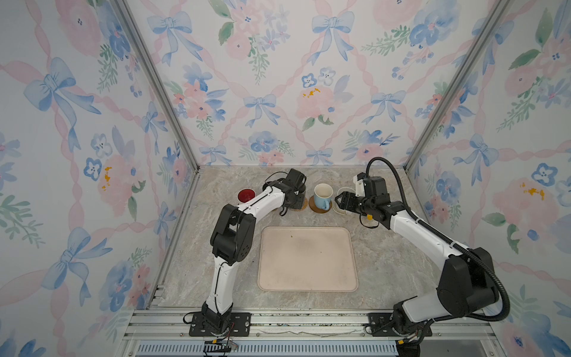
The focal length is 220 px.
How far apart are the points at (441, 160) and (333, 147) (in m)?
0.498
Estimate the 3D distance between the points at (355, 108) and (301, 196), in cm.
48.0
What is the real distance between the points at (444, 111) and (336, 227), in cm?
68.8
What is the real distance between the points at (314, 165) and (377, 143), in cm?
34.7
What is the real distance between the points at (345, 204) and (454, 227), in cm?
51.6
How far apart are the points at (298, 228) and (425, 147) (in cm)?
75.9
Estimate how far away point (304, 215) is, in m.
1.028
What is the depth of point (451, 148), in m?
0.948
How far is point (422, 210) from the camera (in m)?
1.108
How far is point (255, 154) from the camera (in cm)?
120.6
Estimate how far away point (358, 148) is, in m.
1.176
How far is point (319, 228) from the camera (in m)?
0.978
